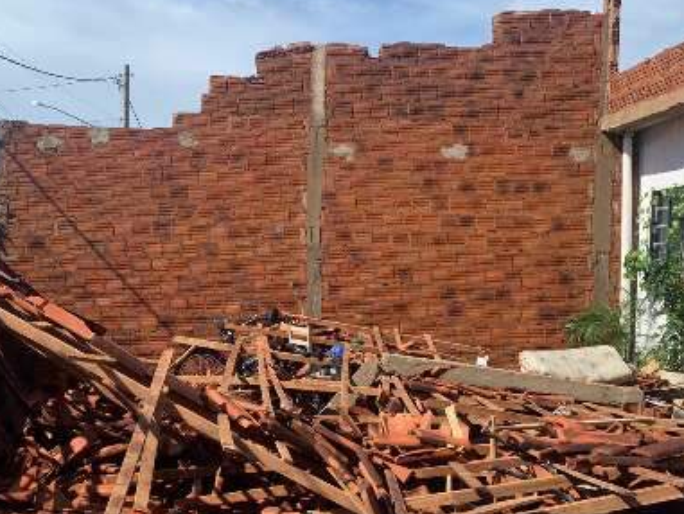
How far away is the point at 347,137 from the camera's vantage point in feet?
40.0

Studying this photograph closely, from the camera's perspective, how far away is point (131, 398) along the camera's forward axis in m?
5.26

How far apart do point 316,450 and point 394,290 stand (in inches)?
269

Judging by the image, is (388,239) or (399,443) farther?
(388,239)

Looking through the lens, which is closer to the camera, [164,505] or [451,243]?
[164,505]

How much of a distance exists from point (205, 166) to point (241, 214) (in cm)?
85

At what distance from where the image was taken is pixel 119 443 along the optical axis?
6.50m

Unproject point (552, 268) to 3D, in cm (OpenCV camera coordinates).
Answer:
(296, 17, 1242)

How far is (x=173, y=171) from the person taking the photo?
39.9ft

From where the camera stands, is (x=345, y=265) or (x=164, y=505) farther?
(x=345, y=265)

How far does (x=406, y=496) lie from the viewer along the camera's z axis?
212 inches

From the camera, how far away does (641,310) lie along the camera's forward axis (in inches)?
475

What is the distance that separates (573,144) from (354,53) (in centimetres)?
333

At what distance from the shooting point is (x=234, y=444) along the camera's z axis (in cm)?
518

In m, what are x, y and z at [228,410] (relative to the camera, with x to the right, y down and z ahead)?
(-0.73, 0.99, 5.51)

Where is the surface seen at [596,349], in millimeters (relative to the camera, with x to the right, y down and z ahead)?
(2875, 1051, 9915)

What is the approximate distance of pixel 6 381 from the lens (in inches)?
280

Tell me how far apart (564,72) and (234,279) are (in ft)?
17.9

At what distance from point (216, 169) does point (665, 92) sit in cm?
590

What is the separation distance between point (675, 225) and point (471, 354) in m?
3.06

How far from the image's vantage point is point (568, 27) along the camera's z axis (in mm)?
12309
